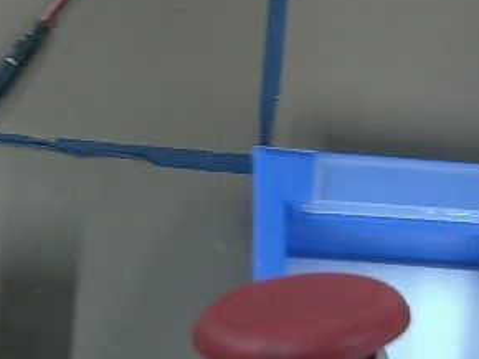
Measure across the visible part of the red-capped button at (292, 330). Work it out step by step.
Physical size ≈ 3.9 cm
Endpoints: (195, 330), (403, 330)
Size in the image = 403 - 195 = 208 px
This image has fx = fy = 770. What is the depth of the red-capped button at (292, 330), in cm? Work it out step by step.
Depth = focal length · physical size / size in the image = 770 · 3.9 / 208 = 14.4 cm
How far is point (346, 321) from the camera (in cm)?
14.0
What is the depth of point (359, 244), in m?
0.356
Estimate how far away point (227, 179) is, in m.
0.394
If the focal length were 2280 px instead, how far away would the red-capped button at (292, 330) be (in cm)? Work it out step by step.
Depth = focal length · physical size / size in the image = 2280 · 3.9 / 208 = 42.8 cm
